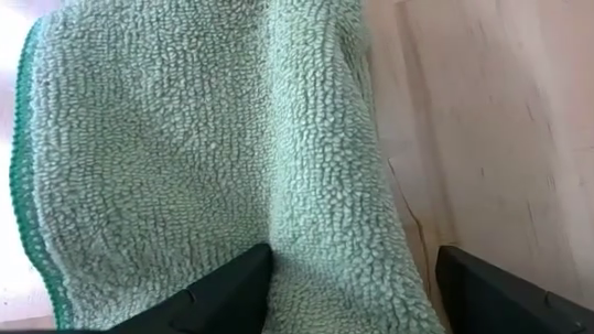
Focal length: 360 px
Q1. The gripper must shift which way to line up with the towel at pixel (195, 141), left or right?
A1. left

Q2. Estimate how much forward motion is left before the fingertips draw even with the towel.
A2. around 1.1 centimeters

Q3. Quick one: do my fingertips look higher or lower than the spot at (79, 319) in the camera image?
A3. higher

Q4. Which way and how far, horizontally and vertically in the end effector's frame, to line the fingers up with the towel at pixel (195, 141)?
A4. 5.1 centimeters left, 3.6 centimeters up

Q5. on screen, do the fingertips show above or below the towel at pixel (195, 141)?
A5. below

